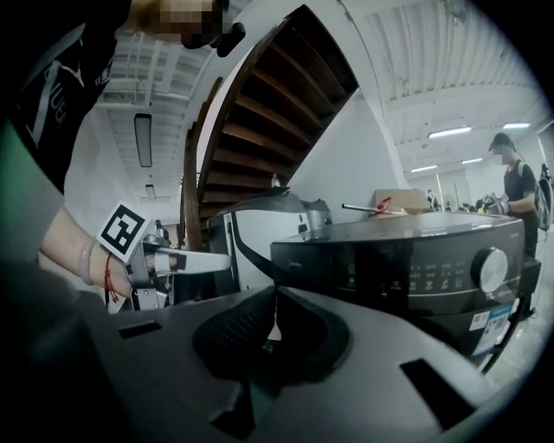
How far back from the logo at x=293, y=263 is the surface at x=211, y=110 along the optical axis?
about 2.4 ft

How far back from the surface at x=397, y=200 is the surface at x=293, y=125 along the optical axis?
about 1.0 ft

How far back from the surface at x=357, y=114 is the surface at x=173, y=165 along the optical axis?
about 3.8 ft

